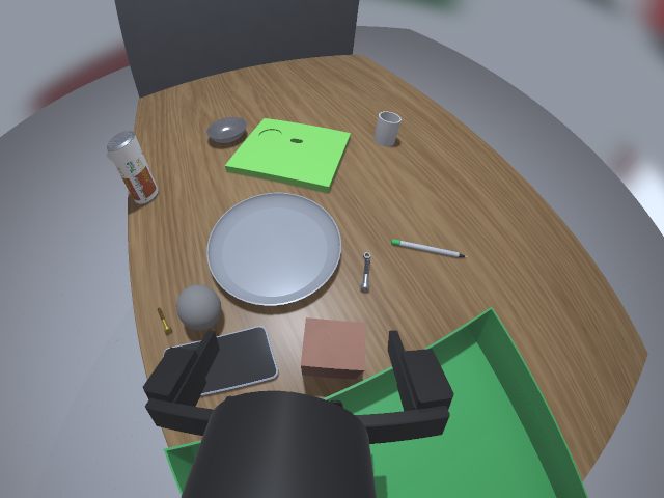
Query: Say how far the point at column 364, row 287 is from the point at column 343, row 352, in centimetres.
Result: 11.9
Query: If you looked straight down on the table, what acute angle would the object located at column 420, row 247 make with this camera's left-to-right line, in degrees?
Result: 10
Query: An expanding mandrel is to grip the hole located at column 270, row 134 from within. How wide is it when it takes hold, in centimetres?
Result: 4.9
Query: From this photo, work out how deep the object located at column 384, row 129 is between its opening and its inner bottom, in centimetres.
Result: 5.7
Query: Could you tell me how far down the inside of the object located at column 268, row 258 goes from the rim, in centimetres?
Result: 1.5
